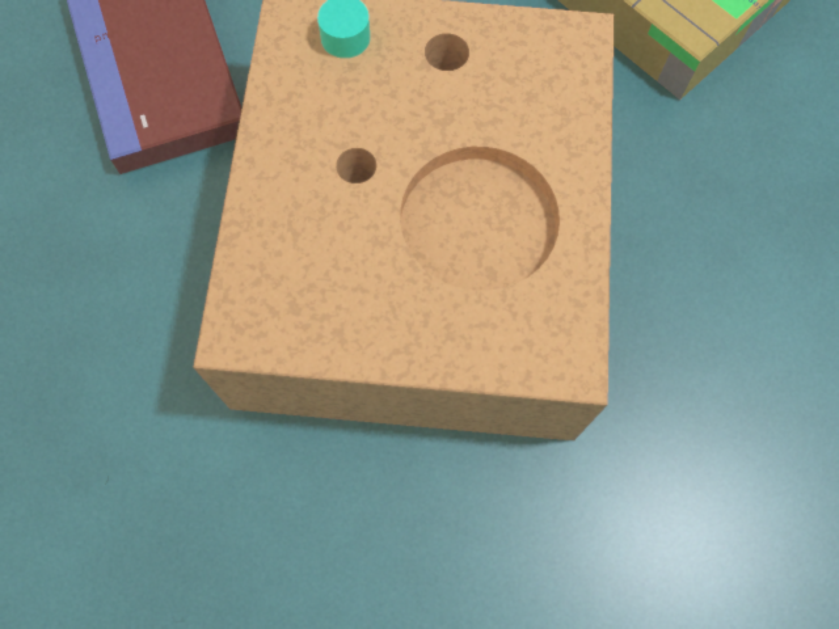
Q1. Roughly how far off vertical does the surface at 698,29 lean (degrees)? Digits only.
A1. 90

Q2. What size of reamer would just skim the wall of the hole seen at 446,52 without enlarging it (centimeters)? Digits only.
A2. 1.4

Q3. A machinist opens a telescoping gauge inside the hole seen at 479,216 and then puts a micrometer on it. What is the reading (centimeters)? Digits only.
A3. 4.6

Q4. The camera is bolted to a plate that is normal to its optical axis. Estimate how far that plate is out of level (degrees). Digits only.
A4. 20

